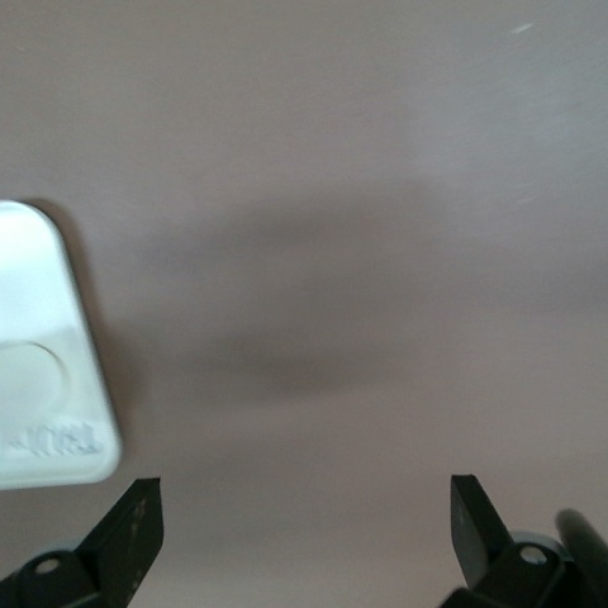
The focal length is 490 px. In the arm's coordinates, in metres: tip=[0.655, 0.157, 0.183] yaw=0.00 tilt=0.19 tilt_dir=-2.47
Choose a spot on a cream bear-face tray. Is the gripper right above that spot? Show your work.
Cream bear-face tray: pixel (22, 414)
Spot straight below the gripper: (360, 331)
Gap right in the picture: about -0.227 m
Gap up in the picture: about -0.052 m
Picture right, in the arm's axes = (cos(yaw), sin(yaw)) = (cos(0.00), sin(0.00)) = (1.000, 0.000)
Picture up, in the arm's axes = (-sin(yaw), cos(yaw)) = (0.000, 1.000)
Move = gap right * picture right + gap up * picture up = -0.227 * (1.000, 0.000) + (-0.052) * (0.000, 1.000) = (-0.227, -0.052) m
Goal = tip + move = (0.655, 0.157) + (-0.227, -0.052) = (0.428, 0.105) m
Length of the move = sqrt((-0.227)^2 + (-0.052)^2) = 0.233 m
Lined up (within 0.02 m)? 0.233 >= 0.02, so no
